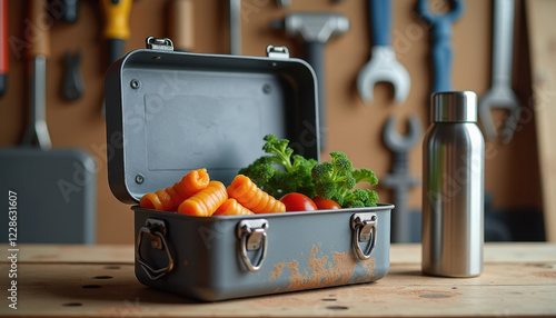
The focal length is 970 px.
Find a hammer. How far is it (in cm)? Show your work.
Position in the image: (315, 48)
Edges: (311, 13), (325, 147)
Size in the image = √((325 - 311)² + (147 - 13)²) = 135 px
Physical size ≈ 19.8 cm
Distance from the camera = focal length · physical size / size in the image = 970 · 19.8 / 135 = 142.3 cm
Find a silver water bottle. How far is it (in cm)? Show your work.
Position in the image: (453, 187)
Edges: (453, 276), (455, 91)
Size in the image = √((455 - 453)² + (276 - 91)²) = 185 px
Physical size ≈ 17.6 cm
Distance from the camera = focal length · physical size / size in the image = 970 · 17.6 / 185 = 92.3 cm
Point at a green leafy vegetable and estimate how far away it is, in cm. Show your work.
Position in the image: (310, 176)
Edges: (239, 170), (376, 192)
Size in the image = √((376 - 239)² + (192 - 170)²) = 139 px
Physical size ≈ 13.3 cm
Distance from the camera = focal length · physical size / size in the image = 970 · 13.3 / 139 = 92.8 cm
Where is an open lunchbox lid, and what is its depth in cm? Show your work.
Position in the image: (202, 115)
Edges: (107, 132), (316, 95)
Size in the image = √((316 - 107)² + (132 - 95)²) = 212 px
Physical size ≈ 21.5 cm
Distance from the camera = focal length · physical size / size in the image = 970 · 21.5 / 212 = 98.4 cm
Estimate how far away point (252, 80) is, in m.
1.019
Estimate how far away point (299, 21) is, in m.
1.424
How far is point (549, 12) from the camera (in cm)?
147.2
